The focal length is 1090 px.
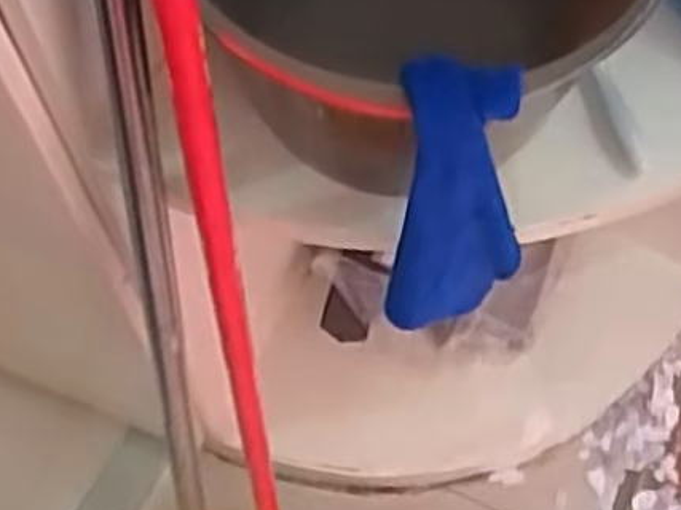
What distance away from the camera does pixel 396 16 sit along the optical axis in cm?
76.6

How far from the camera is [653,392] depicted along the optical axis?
4.462 feet

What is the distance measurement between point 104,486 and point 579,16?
0.865 meters

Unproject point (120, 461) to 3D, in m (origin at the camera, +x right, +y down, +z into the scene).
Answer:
(-0.252, 0.238, 1.327)

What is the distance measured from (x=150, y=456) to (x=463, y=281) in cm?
80.6

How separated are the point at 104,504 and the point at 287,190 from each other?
2.438 feet

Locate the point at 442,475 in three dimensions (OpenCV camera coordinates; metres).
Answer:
(0.123, 0.260, 1.306)

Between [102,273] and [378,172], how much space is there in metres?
0.268

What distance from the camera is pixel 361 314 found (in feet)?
4.028

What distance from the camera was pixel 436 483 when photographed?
4.329 feet

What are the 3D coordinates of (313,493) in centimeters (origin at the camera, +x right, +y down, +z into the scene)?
(-2.9, 28.2, 133.4)

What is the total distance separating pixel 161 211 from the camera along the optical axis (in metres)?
0.701

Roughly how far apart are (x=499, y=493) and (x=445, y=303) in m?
0.818

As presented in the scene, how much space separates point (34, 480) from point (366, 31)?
0.772 m

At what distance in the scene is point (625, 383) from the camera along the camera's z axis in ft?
4.338

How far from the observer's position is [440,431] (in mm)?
1270

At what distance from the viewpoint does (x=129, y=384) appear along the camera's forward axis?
132.9 cm

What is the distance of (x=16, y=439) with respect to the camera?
4.339 feet
